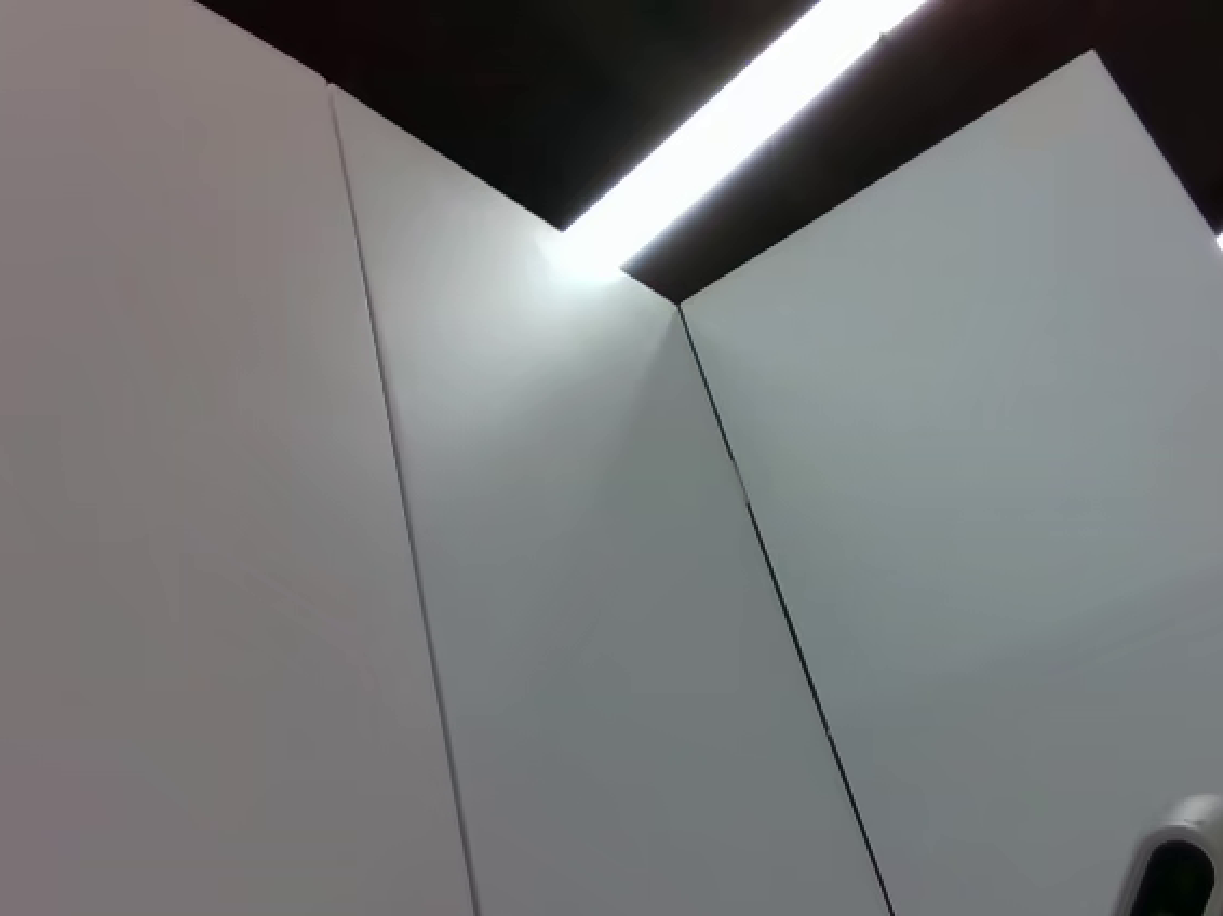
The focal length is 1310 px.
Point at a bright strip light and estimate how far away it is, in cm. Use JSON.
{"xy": [837, 31], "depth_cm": 248.1}
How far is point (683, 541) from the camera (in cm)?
98.3
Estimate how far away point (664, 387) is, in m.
1.11
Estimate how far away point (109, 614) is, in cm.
52.2
